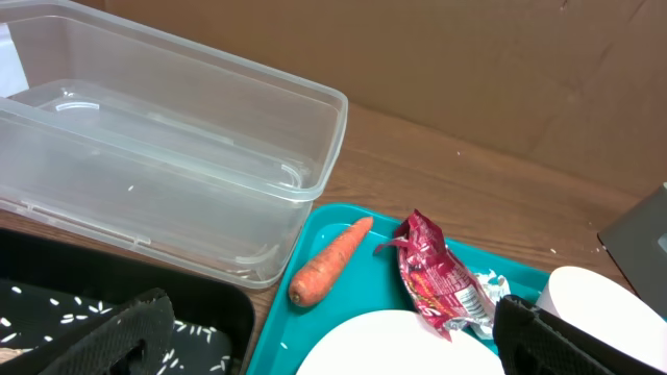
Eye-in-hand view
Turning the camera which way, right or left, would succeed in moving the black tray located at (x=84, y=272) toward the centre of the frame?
Left.
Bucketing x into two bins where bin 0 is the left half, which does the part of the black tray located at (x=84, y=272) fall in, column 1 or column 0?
Column 0.
